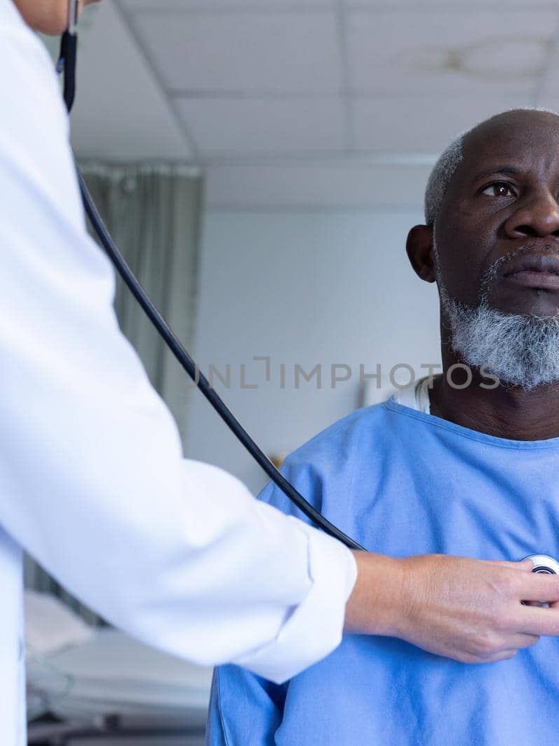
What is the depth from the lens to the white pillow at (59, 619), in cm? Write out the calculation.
Edges: (24, 630), (94, 630)
True size across the line of sight ≈ 26.5 cm
Apparent size = 94 − 24 = 70 px
Focal length ≈ 900 px
Depth = focal length × true size / apparent size = 900 × 26.5 / 70 = 340.7 cm
